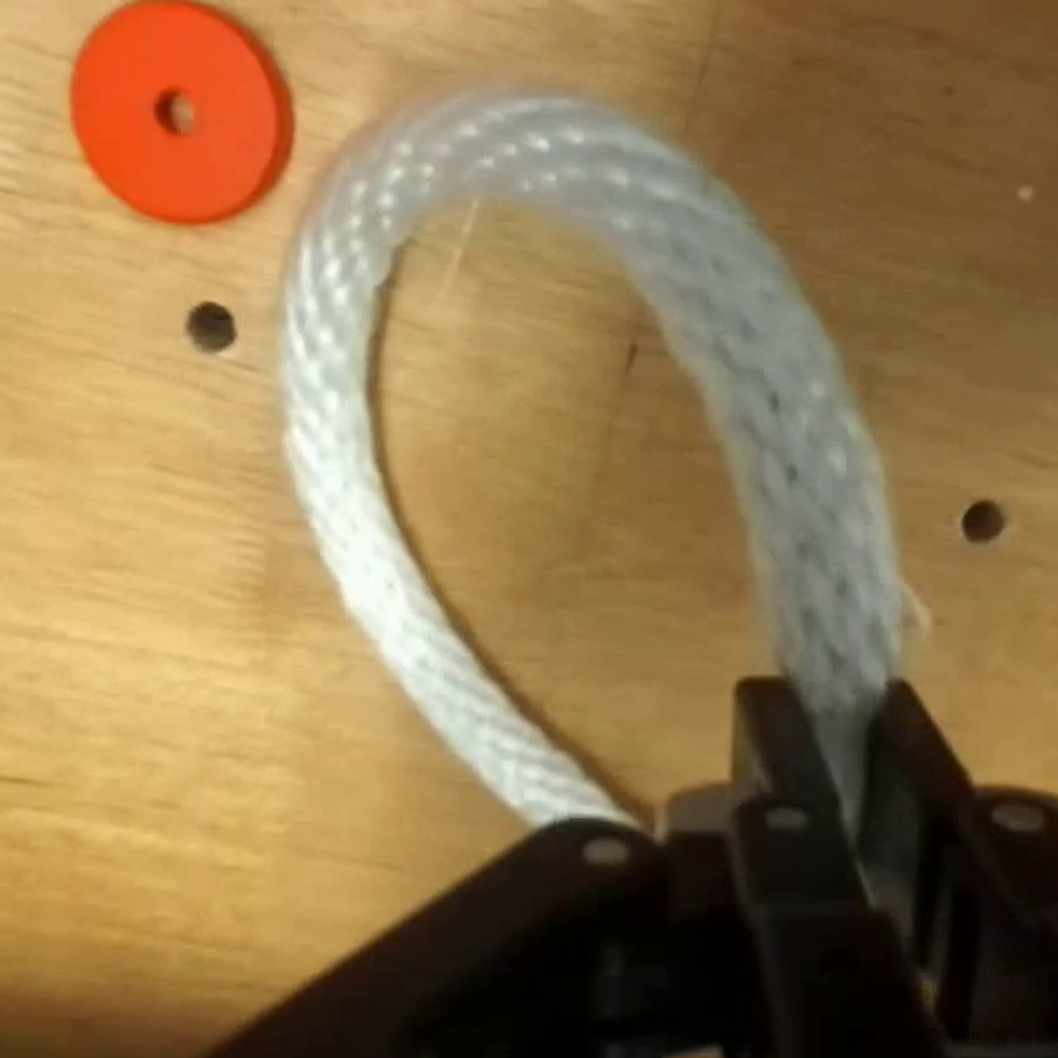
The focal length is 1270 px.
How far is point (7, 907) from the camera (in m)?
0.295
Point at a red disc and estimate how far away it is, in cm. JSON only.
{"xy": [176, 80], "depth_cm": 22.4}
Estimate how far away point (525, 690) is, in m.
0.277
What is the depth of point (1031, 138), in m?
0.236
